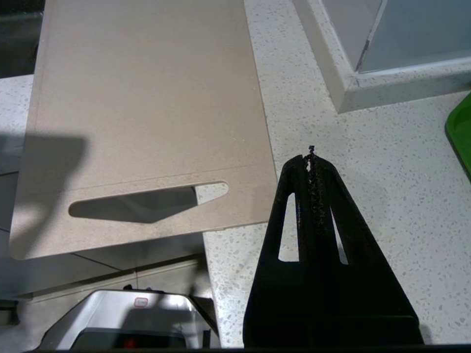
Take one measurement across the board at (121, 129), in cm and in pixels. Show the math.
Physical span: about 25.1 cm
Edge pixels: (26, 129), (267, 129)
Span in the image = 267 - 26 = 241 px
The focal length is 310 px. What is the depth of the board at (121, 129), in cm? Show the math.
Depth = focal length * physical span / span in the image = 310 * 25.1 / 241 = 32.3 cm
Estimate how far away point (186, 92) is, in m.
0.341
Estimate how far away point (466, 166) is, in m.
0.316
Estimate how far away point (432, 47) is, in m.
0.312
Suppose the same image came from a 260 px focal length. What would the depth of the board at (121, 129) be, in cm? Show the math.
Depth = focal length * physical span / span in the image = 260 * 25.1 / 241 = 27.1 cm
